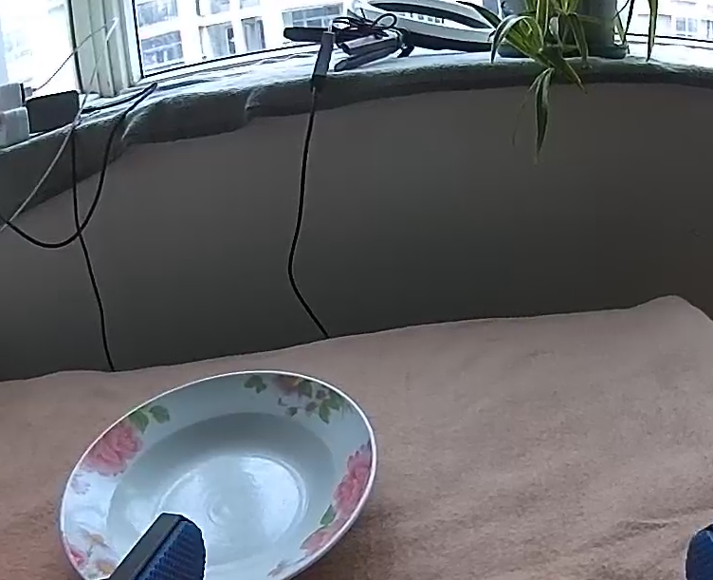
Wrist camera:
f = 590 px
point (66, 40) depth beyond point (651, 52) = 54.6 cm
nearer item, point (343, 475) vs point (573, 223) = point (343, 475)
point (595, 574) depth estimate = 22.2 cm
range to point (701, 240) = 56.5 cm
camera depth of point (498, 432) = 32.6 cm
